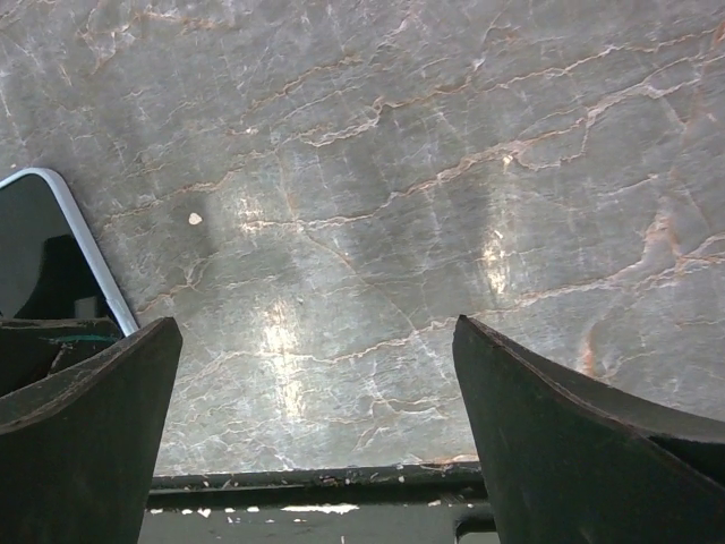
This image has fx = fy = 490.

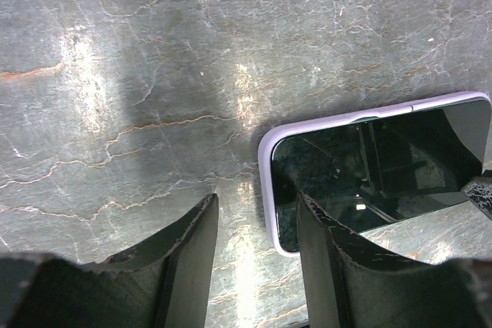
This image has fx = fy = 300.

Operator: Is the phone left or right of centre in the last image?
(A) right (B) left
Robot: A
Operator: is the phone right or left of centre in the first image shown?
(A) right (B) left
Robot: B
